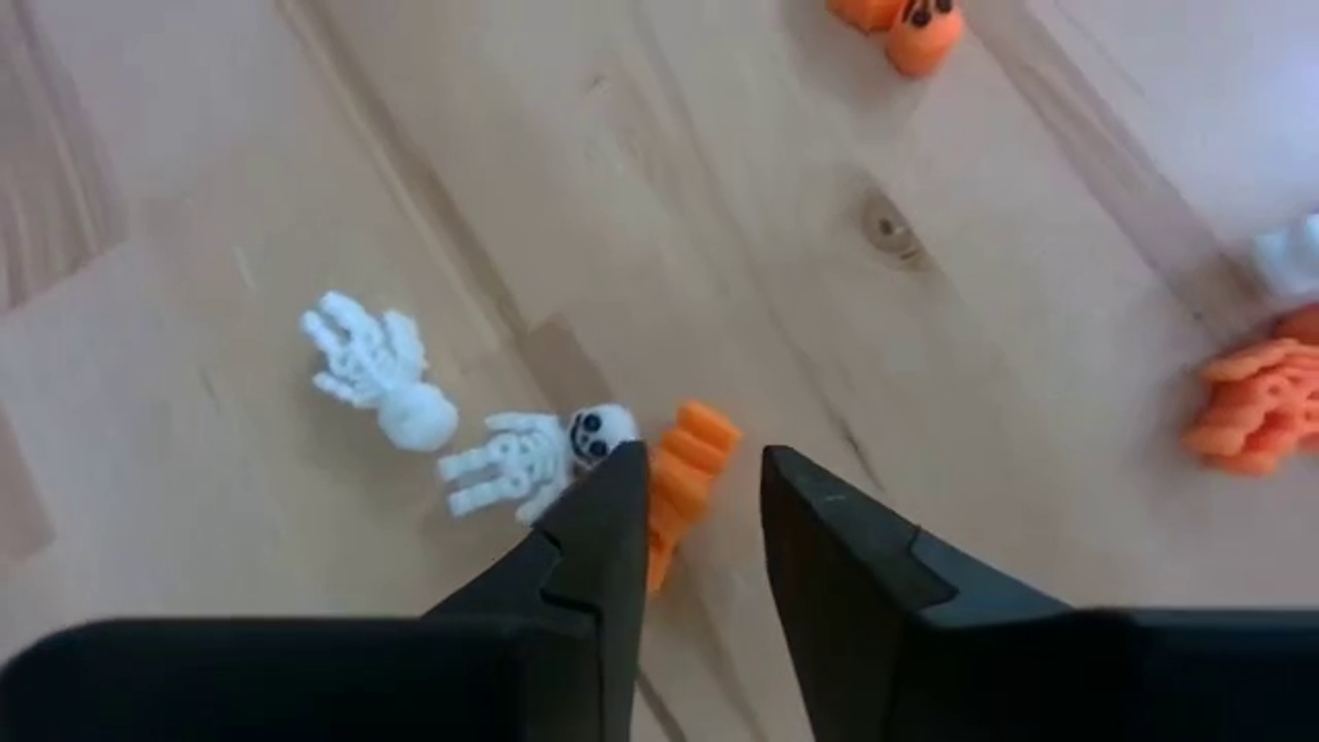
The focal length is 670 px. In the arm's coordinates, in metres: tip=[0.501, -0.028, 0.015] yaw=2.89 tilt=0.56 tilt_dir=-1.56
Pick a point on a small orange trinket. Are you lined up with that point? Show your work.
Small orange trinket: pixel (687, 473)
Spot straight below the gripper: (719, 480)
Gap right in the image ≈ -0.006 m
Gap up in the image ≈ 0.002 m
Image right, in the arm's axes = (cos(yaw), sin(yaw)) = (cos(2.89), sin(2.89)) = (-0.969, 0.249)
Image up, in the arm's axes = (-sin(yaw), cos(yaw)) = (-0.249, -0.969)
Move = gap right × image right + gap up × image up = -0.006 × (-0.969, 0.249) + 0.002 × (-0.249, -0.969) = (0.005, -0.003) m
Goal = tip + move = (0.501, -0.028) + (0.005, -0.003) = (0.506, -0.031) m
Distance to move = √(0.005² + (-0.003)²) = 0.006 m
Lined up (within 0.02 m)? 0.006 < 0.02, so yes
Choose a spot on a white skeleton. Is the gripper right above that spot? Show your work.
White skeleton: pixel (528, 458)
Spot straight below the gripper: (719, 480)
Gap right in the image ≈ -0.033 m
Gap up in the image ≈ 0.004 m
Image right, in the arm's axes = (cos(yaw), sin(yaw)) = (cos(2.89), sin(2.89)) = (-0.969, 0.249)
Image up, in the arm's axes = (-sin(yaw), cos(yaw)) = (-0.249, -0.969)
Move = gap right × image right + gap up × image up = -0.033 × (-0.969, 0.249) + 0.004 × (-0.249, -0.969) = (0.031, -0.012) m
Goal = tip + move = (0.501, -0.028) + (0.031, -0.012) = (0.532, -0.040) m
Distance to move = √(0.031² + (-0.012)²) = 0.033 m
Lined up (within 0.02 m)? 0.033 ≥ 0.02, so no
